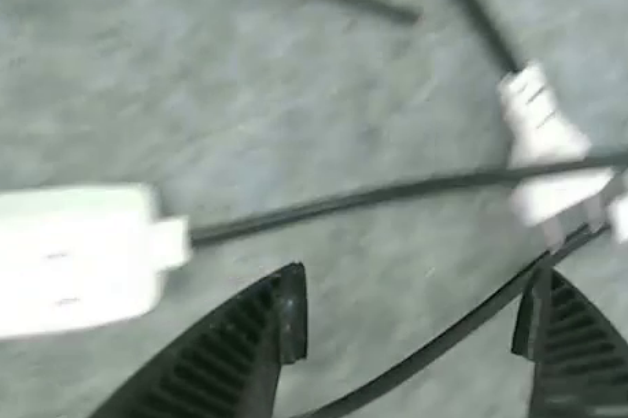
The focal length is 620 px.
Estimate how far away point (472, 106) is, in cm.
16.7
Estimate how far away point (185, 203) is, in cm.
16.3
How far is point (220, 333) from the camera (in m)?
0.103
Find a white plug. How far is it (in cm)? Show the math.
Pixel: (55, 259)
Edge pixels: (41, 189), (57, 331)
Size in pixels = sqrt((57 - 41)^2 + (331 - 189)^2) = 143 px
Actual size ≈ 3.4 cm
Distance from the camera = focal length * actual size / size in pixels = 620 * 3.4 / 143 = 14.7 cm
